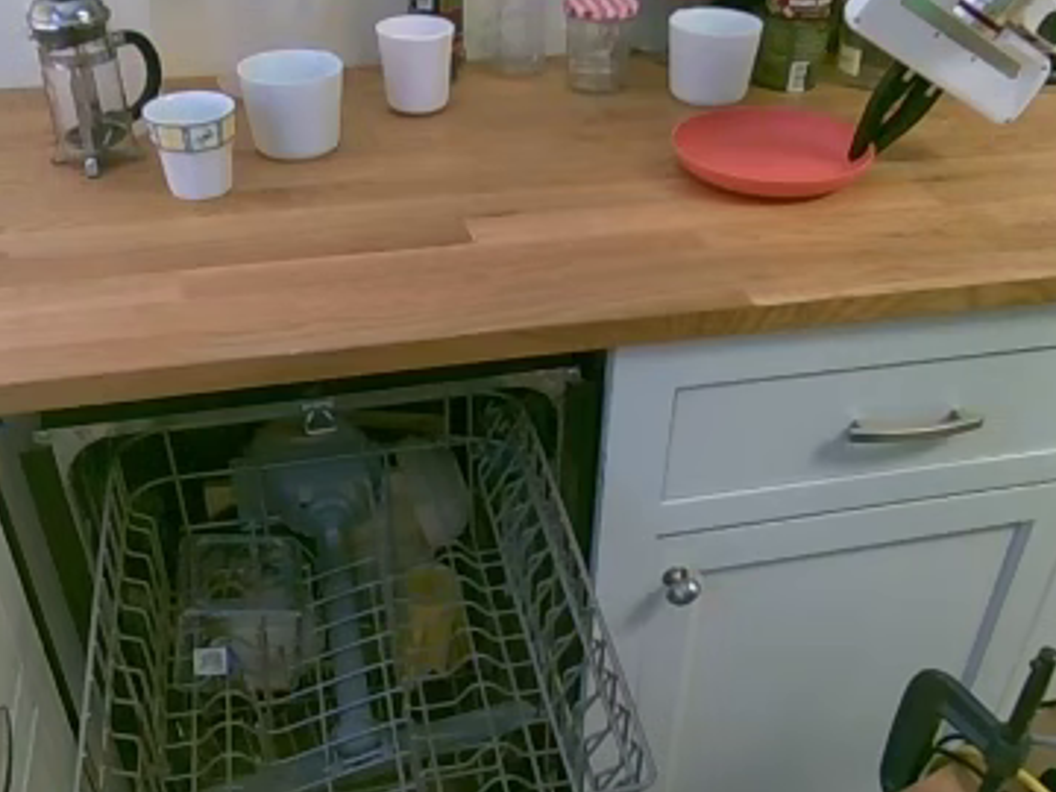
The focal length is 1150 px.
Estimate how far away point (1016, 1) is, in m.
0.994
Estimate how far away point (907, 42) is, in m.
1.042
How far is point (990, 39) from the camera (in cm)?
104.1
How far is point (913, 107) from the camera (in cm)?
108.5
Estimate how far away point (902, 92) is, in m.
1.077
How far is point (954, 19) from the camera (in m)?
1.031
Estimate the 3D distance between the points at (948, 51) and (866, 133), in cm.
9.9
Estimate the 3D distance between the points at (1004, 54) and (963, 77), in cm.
3.9
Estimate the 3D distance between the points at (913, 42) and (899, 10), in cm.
3.4
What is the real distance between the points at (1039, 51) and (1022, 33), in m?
0.026
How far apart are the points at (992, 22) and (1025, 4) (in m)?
0.028
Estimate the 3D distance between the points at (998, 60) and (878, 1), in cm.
13.1
